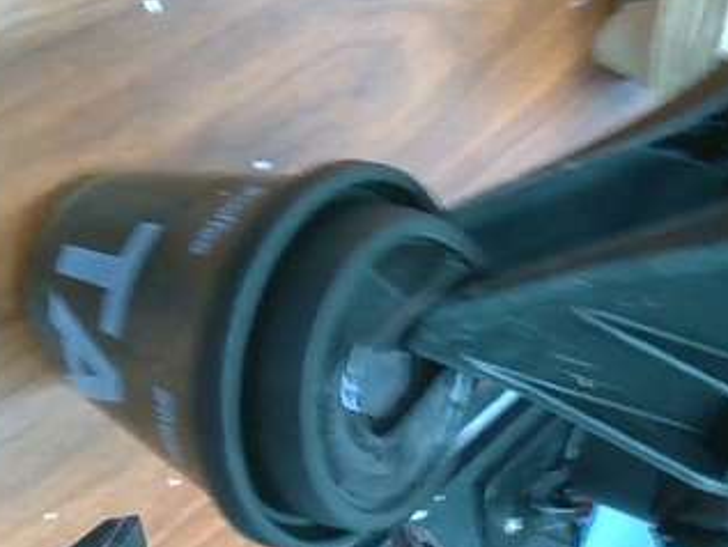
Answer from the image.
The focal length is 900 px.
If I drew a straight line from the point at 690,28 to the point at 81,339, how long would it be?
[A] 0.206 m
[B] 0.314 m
[B]
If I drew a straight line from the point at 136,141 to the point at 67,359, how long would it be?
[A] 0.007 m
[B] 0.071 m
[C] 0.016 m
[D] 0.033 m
[B]
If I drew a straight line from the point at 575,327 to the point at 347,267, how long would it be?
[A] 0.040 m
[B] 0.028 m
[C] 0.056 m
[C]
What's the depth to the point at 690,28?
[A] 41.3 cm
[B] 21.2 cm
[A]
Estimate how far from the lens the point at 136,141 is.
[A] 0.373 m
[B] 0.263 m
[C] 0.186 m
[B]
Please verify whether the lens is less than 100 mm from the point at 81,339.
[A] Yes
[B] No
[B]
